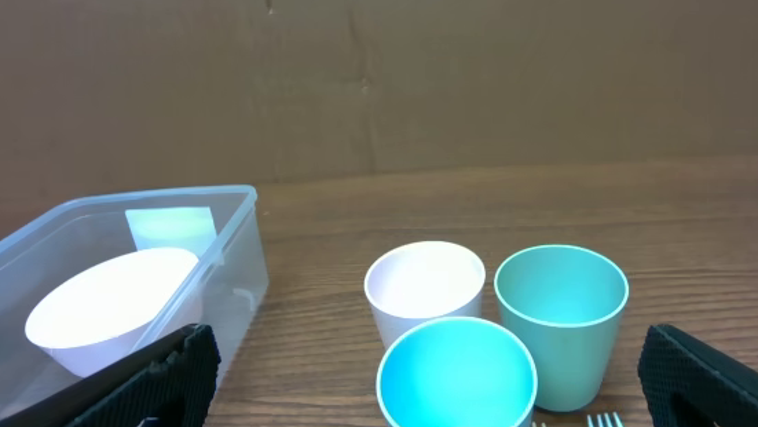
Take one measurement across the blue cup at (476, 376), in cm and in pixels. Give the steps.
Real size ~ 7.5 cm
Endpoints: (377, 376), (535, 376)
Apparent size = 535 - 377 = 158 px
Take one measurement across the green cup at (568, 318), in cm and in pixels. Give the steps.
Real size ~ 9.8 cm
Endpoints: (553, 246), (586, 403)
Apparent size = sqrt((586 - 553)**2 + (403 - 246)**2) = 160 px
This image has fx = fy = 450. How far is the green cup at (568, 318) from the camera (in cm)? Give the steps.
Distance from the camera = focal length * real size / apparent size = 450 * 9.8 / 160 = 27.6 cm
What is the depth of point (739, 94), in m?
0.567
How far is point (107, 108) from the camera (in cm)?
61.4
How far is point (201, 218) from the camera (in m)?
0.403
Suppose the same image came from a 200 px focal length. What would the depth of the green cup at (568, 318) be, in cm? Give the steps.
Distance from the camera = focal length * real size / apparent size = 200 * 9.8 / 160 = 12.3 cm
